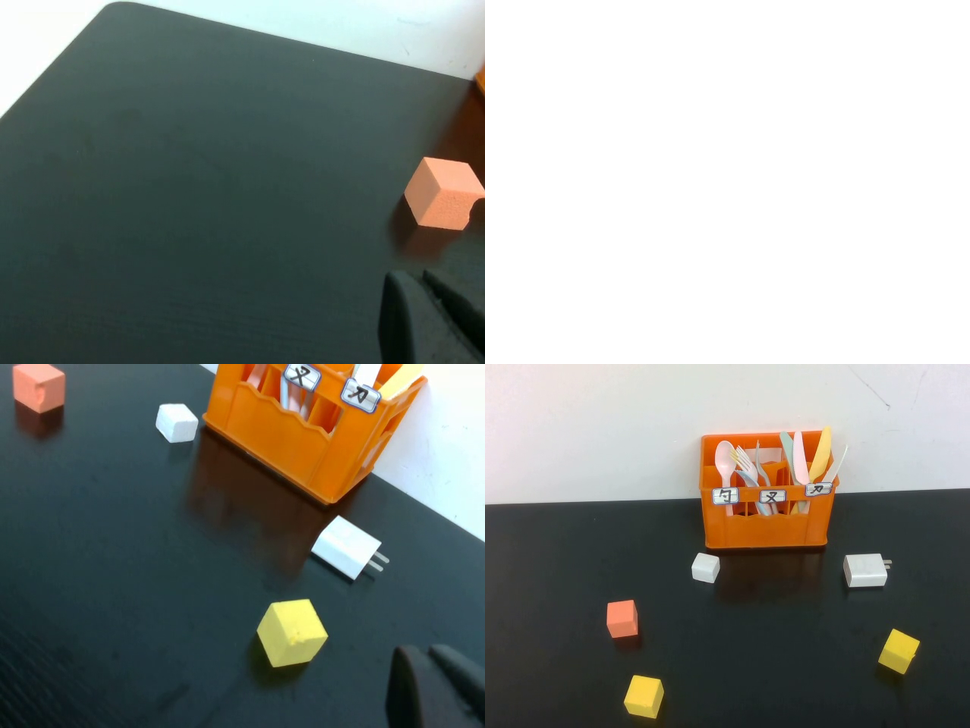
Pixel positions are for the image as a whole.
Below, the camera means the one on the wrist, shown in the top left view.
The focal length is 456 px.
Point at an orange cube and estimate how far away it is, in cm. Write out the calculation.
Position in the image: (443, 193)
Opposite edges: (405, 188), (477, 199)
Span in the image = √((477 - 405)² + (199 - 188)²) = 73 px
True span ≈ 5.2 cm
Distance = focal length × true span / span in the image = 456 × 5.2 / 73 = 32.5 cm
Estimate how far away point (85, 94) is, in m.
0.383
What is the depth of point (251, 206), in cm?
31.8
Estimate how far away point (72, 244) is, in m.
0.263
